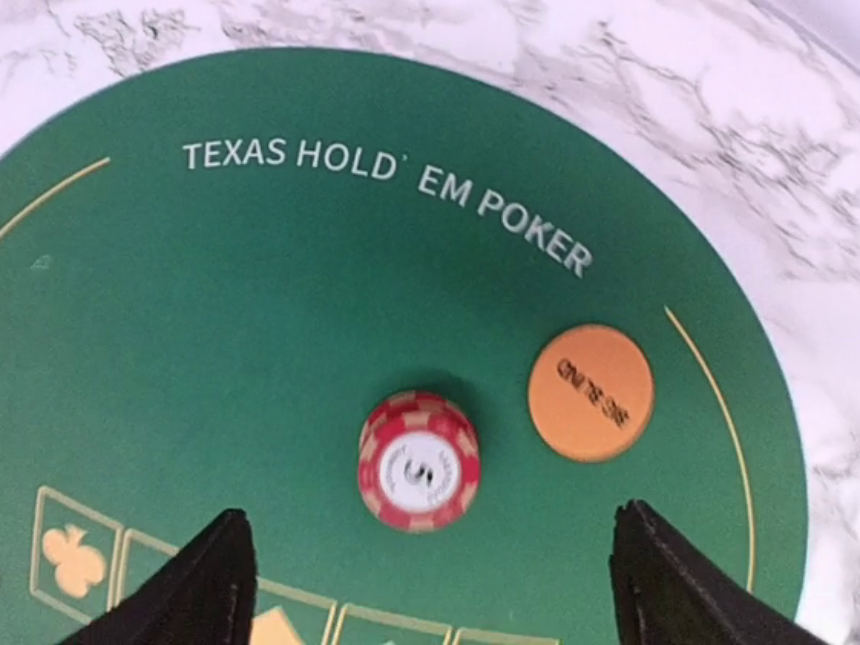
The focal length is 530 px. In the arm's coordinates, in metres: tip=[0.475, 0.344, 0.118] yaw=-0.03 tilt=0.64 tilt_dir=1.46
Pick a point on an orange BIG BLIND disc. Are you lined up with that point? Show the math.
Orange BIG BLIND disc: pixel (589, 377)
Spot straight below the gripper: (418, 469)
Offset right in the image ≈ 0.068 m
Offset up in the image ≈ 0.031 m
Image right, in the arm's axes = (cos(yaw), sin(yaw)) = (cos(-0.03), sin(-0.03)) = (1.000, -0.030)
Image up, in the arm's axes = (-sin(yaw), cos(yaw)) = (0.030, 1.000)
Move = offset right × image right + offset up × image up = 0.068 × (1.000, -0.030) + 0.031 × (0.030, 1.000) = (0.069, 0.029) m
New position = tip + move = (0.475, 0.344) + (0.069, 0.029) = (0.544, 0.373) m
Distance to move = √(0.069² + 0.029²) = 0.075 m
Lined up (within 0.02 m)? 0.075 ≥ 0.02, so no
